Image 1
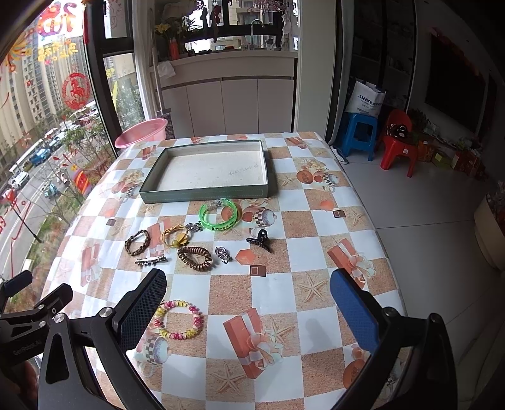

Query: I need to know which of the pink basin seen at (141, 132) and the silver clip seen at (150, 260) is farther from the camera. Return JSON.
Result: {"result": "pink basin"}
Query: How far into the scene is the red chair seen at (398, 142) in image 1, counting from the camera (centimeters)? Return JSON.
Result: {"result_cm": 122.5}
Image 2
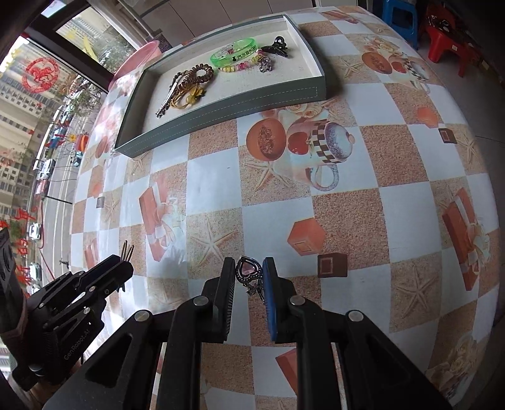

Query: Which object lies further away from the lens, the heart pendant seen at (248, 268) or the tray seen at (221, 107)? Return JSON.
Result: {"result": "tray"}
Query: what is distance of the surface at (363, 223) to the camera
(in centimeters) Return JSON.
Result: {"result_cm": 14.1}
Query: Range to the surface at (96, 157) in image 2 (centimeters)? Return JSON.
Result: {"result_cm": 29.6}
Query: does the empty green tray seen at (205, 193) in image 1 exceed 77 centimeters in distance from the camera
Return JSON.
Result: {"result": false}
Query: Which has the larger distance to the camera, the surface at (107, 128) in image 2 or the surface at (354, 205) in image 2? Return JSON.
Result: {"result": "surface at (107, 128) in image 2"}
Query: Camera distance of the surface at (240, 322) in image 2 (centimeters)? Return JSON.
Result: {"result_cm": 15.8}
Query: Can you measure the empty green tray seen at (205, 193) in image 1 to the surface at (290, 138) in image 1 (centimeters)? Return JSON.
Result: {"result_cm": 37.3}
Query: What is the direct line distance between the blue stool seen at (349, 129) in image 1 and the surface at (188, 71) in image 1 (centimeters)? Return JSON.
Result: {"result_cm": 140.9}
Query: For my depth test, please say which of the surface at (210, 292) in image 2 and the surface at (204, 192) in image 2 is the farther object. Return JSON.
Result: {"result": "surface at (204, 192) in image 2"}
